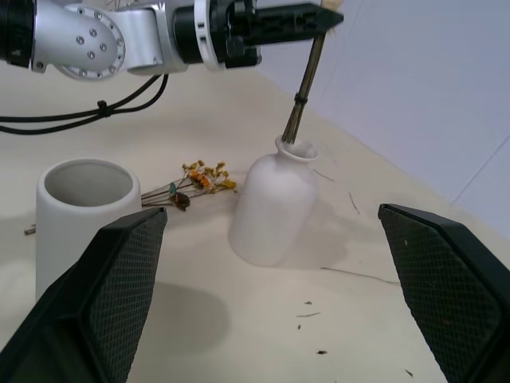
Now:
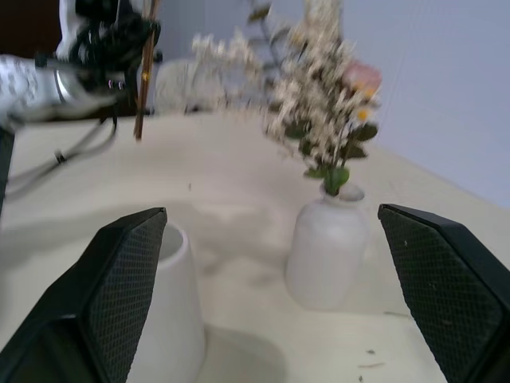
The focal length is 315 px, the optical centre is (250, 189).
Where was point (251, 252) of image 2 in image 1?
[194, 206]
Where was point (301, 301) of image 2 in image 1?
[245, 256]
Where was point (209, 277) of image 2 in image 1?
hidden
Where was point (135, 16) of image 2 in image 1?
out of view
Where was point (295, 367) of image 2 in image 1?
[237, 318]
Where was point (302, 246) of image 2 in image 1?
[251, 201]
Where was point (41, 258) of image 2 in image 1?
out of view
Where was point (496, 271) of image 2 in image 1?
on the gripper
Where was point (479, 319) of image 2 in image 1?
on the gripper
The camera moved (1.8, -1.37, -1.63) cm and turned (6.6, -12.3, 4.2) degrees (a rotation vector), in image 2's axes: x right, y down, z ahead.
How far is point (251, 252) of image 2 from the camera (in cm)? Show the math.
In image 1: (194, 206)
Lens distortion: small
Without the rotation = (194, 206) rotated by (-6.6, 12.3, -4.2) degrees = (265, 244)
Shift in x = 265 - 251 = 14 px
Pixels from centre = 265 - 250 = 15 px
Depth = (focal length * move right - pixels from centre * move ahead) / shift = (315 * 1.8 - 15 * (-1.63)) / 14 = (567 - (-24.45)) / 14 = 591.45 / 14 = 42.2 cm
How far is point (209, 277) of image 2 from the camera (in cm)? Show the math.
In image 1: hidden, so can't triangulate
Depth ≈ 37.8 cm
